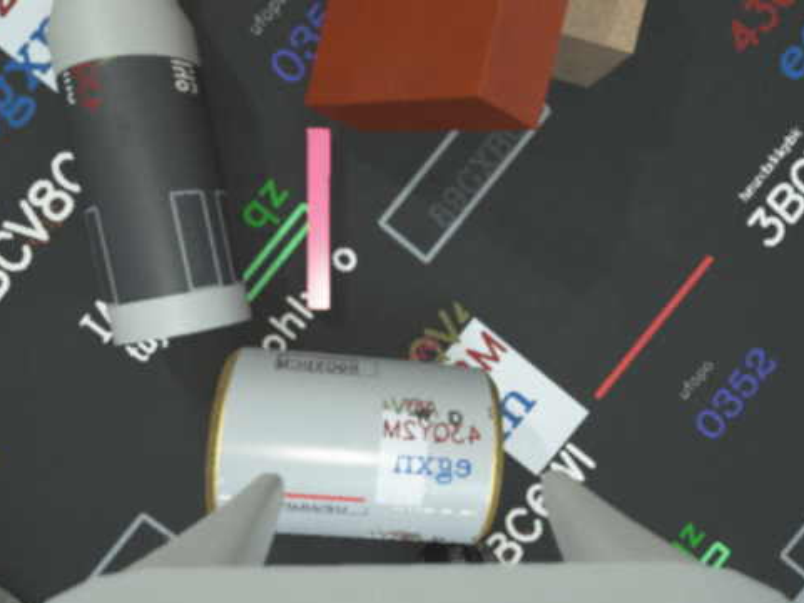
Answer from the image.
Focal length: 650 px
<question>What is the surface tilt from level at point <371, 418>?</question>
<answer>31°</answer>
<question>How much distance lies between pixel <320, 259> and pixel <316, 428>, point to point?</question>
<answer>8.6 cm</answer>
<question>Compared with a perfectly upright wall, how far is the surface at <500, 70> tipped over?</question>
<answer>52°</answer>
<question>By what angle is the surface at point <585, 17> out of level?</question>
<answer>0°</answer>
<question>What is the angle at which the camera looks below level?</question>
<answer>85°</answer>
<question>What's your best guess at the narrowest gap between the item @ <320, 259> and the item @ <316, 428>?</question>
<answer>2.3 cm</answer>
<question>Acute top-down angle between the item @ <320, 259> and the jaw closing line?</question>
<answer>89°</answer>
